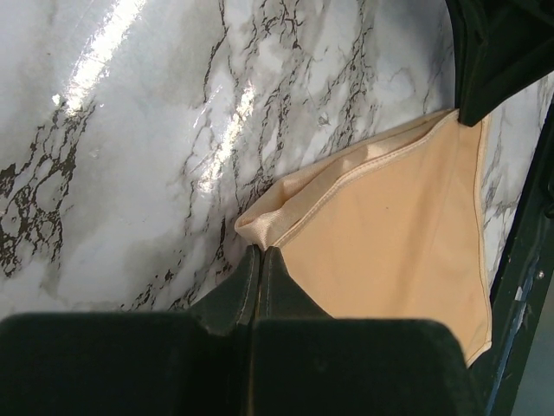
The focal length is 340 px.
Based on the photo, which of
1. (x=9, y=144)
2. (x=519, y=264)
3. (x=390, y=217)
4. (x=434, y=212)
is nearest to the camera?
(x=9, y=144)

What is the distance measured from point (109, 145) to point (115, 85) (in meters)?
0.024

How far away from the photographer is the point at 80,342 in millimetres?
32

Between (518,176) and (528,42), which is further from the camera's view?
(518,176)

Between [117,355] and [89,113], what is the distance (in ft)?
0.413

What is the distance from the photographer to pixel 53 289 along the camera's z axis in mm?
129

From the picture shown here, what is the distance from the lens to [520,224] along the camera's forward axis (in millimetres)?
369

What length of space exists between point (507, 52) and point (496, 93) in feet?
0.097

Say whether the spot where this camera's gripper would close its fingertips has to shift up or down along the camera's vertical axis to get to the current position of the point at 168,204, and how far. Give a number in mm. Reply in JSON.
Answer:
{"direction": "up", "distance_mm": 22}

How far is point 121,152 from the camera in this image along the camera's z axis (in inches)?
5.41

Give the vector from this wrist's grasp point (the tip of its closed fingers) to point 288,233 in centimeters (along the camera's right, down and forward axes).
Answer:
(1.1, -0.8, 1.7)

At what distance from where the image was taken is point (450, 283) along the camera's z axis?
0.927 ft

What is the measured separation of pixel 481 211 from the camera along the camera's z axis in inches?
11.44

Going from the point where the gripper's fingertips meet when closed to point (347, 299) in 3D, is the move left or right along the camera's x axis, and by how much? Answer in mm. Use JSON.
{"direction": "right", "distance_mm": 50}

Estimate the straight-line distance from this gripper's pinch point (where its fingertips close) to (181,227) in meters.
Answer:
0.040

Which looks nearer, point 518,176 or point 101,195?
point 101,195

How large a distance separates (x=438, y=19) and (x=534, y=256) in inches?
11.96

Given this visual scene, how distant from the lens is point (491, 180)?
31.9cm

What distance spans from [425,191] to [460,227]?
0.202 feet

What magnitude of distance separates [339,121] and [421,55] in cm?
9.6

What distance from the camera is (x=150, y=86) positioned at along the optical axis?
14.1 centimetres

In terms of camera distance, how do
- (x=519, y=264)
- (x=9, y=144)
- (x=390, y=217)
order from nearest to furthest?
(x=9, y=144) < (x=390, y=217) < (x=519, y=264)

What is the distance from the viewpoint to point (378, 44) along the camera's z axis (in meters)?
0.215

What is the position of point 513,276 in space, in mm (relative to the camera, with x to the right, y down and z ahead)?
(260, 72, 372)

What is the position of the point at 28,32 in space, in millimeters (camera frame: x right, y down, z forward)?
(-88, -63, 117)

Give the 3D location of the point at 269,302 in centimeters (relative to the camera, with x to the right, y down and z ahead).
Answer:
(-0.2, 2.3, 8.5)

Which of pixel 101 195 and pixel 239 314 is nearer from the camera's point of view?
pixel 239 314
